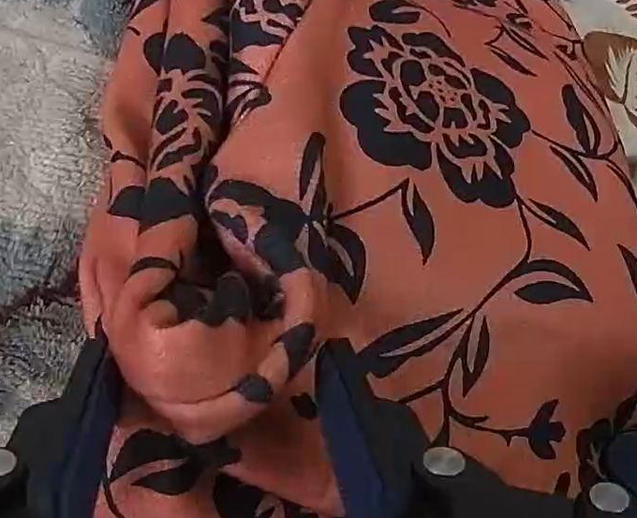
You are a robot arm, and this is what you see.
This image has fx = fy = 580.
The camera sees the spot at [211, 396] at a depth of 11 cm.
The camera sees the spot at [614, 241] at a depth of 19 cm.
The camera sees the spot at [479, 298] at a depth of 16 cm.
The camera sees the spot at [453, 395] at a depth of 15 cm.
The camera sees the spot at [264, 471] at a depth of 13 cm.
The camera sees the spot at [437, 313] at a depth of 16 cm.
